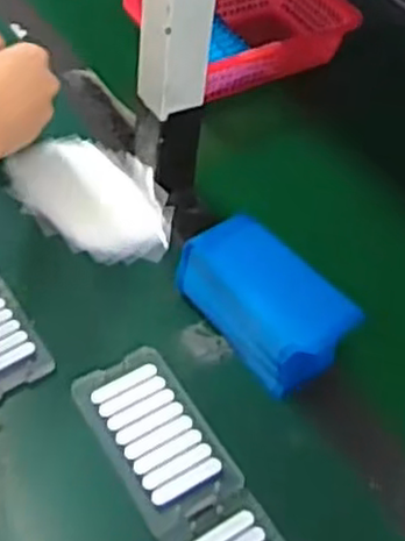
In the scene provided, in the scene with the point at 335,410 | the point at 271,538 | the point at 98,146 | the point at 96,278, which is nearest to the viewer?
the point at 271,538

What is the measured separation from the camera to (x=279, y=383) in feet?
2.014

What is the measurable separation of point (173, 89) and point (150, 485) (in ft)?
0.954

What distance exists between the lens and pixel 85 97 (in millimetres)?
822

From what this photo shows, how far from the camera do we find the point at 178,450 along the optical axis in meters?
0.577

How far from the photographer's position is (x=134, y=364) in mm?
615

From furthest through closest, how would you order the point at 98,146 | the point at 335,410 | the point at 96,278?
the point at 98,146
the point at 96,278
the point at 335,410

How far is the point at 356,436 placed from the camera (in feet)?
1.964

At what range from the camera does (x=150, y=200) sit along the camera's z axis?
724mm

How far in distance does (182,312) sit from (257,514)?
173 mm

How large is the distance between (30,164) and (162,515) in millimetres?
345

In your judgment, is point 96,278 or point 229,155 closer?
point 96,278

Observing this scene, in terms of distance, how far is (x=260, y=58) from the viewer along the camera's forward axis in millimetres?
838

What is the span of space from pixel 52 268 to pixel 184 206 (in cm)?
12.9

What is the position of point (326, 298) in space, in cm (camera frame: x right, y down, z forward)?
(8.9, 1.9, 60.1)

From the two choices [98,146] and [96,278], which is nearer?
[96,278]

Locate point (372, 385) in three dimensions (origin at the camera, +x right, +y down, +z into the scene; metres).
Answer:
(0.133, 0.088, 0.663)

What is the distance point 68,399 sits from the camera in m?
0.603

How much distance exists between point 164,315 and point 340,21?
41.1 centimetres

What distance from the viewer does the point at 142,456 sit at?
0.574 metres

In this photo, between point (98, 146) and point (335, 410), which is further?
point (98, 146)

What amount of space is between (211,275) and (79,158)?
203 mm

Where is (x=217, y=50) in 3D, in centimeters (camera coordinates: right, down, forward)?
(1.5, -23.0, 83.9)
